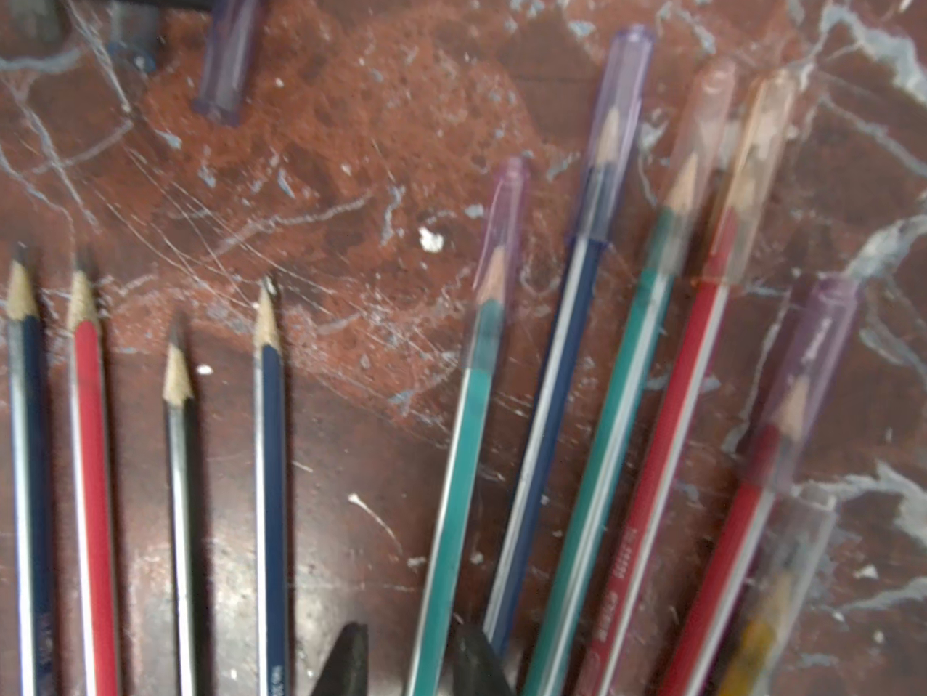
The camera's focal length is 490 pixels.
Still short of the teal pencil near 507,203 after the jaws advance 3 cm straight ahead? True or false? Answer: True.
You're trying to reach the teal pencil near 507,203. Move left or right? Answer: Right.
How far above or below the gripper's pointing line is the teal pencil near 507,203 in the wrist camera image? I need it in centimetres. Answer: Up by 6.7 cm.
